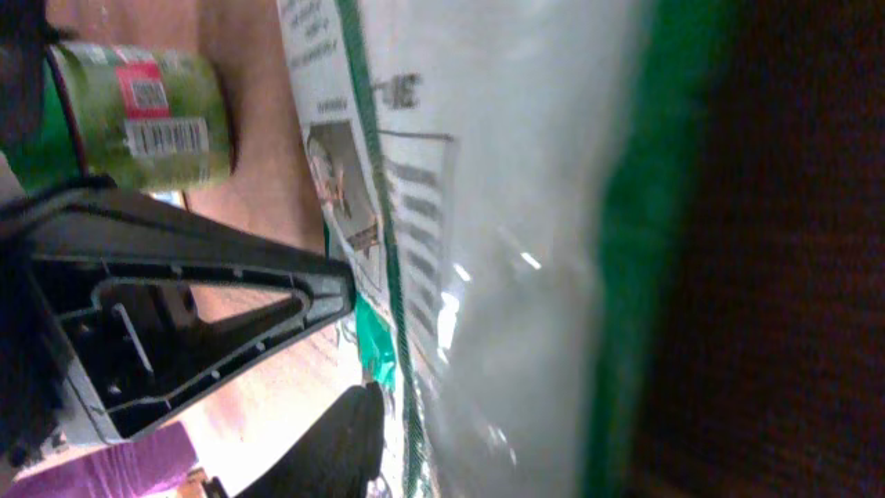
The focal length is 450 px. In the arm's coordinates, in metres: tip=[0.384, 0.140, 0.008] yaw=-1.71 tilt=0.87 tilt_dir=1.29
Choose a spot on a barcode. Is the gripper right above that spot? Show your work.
Barcode: at (173, 136)
Going straight down, the gripper lands at: (461, 399)
Error right in the image ≈ -0.169 m
Error up in the image ≈ 0.047 m
Image right, in the arm's axes = (cos(yaw), sin(yaw)) = (cos(-1.71), sin(-1.71)) = (-0.139, -0.990)
Image up, in the arm's axes = (-sin(yaw), cos(yaw)) = (0.990, -0.139)
Move = error right × image right + error up × image up = -0.169 × (-0.139, -0.990) + 0.047 × (0.990, -0.139) = (0.070, 0.161) m
New position = tip + move = (0.384, 0.140) + (0.070, 0.161) = (0.454, 0.301) m
Length of the move = √(0.070² + 0.161²) = 0.176 m
Lined up (within 0.02 m)? 0.176 ≥ 0.02, so no
